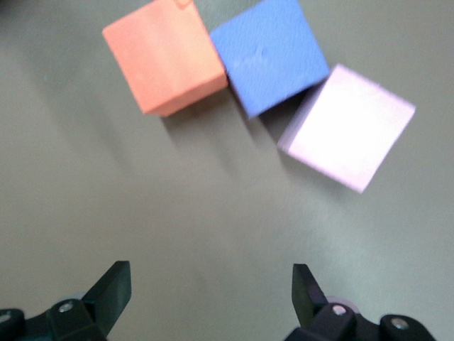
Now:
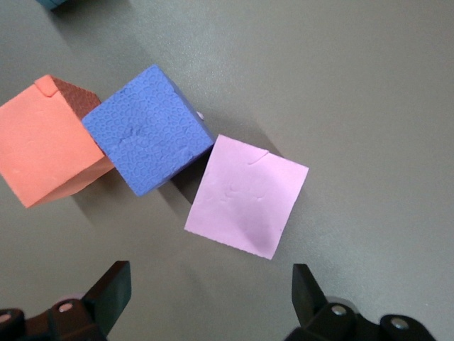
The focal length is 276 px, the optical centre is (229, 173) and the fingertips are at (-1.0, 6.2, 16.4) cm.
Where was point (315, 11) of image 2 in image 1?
out of view
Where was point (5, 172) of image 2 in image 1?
[130, 76]
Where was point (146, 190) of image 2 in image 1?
[259, 109]
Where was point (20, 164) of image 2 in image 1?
[145, 70]
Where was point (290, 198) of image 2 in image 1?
[392, 136]
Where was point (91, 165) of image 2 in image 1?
[211, 79]
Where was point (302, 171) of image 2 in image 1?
[409, 110]
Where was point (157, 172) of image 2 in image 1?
[273, 93]
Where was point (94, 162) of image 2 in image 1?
[214, 76]
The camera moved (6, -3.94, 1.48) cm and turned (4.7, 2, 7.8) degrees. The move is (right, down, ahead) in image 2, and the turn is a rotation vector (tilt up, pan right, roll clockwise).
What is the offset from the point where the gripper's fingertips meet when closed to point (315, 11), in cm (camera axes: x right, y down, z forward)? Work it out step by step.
In image 1: out of view, so can't triangulate
Depth by eye ≈ 21.5 cm
Right of the camera = (x - centre x) × depth / focal length = (315 - 229) × 21.5 / 276 = 6.7 cm
Down from the camera = (y - centre y) × depth / focal length = (11 - 173) × 21.5 / 276 = -12.6 cm
Offset = (right, down, depth) - fingertips = (6.7, -12.6, 21.5) - (-1.0, 6.2, 16.4) = (7.7, -18.8, 5.1) cm
Would the fingertips close on that exact spot? no
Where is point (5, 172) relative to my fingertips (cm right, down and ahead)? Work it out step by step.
In image 1: (130, 76)
Lens distortion: small
Without the rotation = (130, 76) rotated by (-4.7, -2, -7.8) degrees = (111, 114)
Parallax in x = 111 - 5 = 106 px
Pixels from centre = 111 - 229 = -118 px
Depth = (focal length × move right - pixels from centre × move ahead) / parallax = (276 × 6 - (-118) × 1.48) / 106 = (1656 - (-174.64)) / 106 = 1830.64 / 106 = 17.3 cm
Right of the camera ≈ -14.2 cm
Down from the camera ≈ -0.1 cm
Offset = (right, down, depth) - fingertips = (-14.2, -0.1, 17.3) - (-1.0, 6.2, 16.4) = (-13.2, -6.3, 0.9) cm
Would the fingertips close on that exact spot? no
